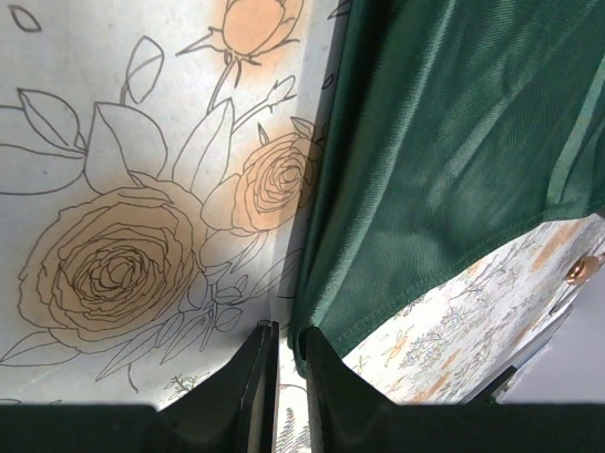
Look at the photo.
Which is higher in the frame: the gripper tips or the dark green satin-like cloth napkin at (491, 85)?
The dark green satin-like cloth napkin at (491, 85).
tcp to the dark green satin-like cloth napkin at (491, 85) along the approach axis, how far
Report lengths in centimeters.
6.0 centimeters.
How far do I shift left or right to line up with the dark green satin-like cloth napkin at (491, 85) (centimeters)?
Right 6.4 centimeters.
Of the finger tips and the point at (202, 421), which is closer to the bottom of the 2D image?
The point at (202, 421).
